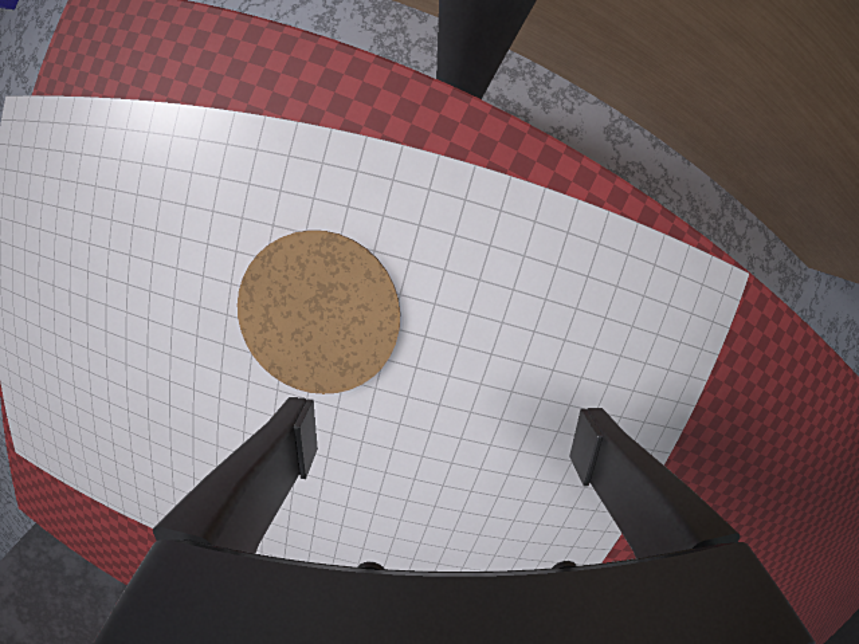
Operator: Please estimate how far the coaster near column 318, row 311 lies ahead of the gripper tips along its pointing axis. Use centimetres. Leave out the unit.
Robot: 12.2
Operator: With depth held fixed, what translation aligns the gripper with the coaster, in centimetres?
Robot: left: 7.2; up: 0.5
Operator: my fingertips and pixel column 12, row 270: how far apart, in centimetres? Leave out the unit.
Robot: 39.3
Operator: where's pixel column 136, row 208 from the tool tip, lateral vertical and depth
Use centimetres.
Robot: left: 20.4; up: 7.7; forward: 12.9
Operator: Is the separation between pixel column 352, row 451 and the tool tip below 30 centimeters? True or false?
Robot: true
